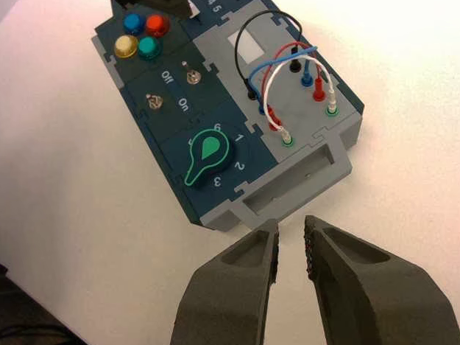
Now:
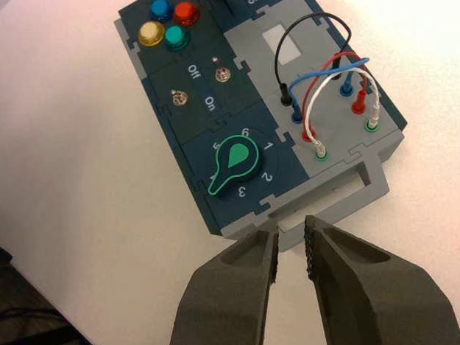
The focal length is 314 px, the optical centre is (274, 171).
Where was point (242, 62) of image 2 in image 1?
[211, 64]
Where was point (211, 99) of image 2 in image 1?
[184, 100]
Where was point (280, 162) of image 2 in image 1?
[251, 151]
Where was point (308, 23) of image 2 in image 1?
[267, 23]
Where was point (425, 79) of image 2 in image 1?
[385, 68]
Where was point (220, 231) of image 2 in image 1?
[199, 220]
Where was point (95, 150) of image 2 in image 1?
[82, 161]
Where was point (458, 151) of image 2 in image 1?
[420, 131]
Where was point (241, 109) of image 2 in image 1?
[212, 107]
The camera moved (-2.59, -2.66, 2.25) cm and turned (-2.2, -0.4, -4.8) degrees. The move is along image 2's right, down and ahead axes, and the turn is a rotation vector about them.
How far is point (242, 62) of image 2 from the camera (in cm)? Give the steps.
In image 1: (211, 64)
Lens distortion: small
Without the rotation = (211, 64) rotated by (2.2, 0.4, 4.8) degrees = (222, 46)
Parallax in x = 222 - 242 = -20 px
Pixels from centre = 222 - 274 = -52 px
Depth = (focal length · move right - pixels from centre · move ahead) / parallax = (314 · (-2.59) - (-52) · 2.25) / (-20) = (-813.26 - (-117)) / (-20) = -696.26 / (-20) = 34.8 cm
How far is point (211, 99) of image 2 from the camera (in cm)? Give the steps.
In image 1: (184, 100)
Lens distortion: small
Without the rotation = (184, 100) rotated by (2.2, 0.4, 4.8) degrees = (192, 80)
Parallax in x = 192 - 211 = -19 px
Pixels from centre = 192 - 274 = -82 px
Depth = (focal length · move right - pixels from centre · move ahead) / parallax = (314 · (-2.59) - (-82) · 2.25) / (-19) = (-813.26 - (-184.5)) / (-19) = -628.76 / (-19) = 33.1 cm
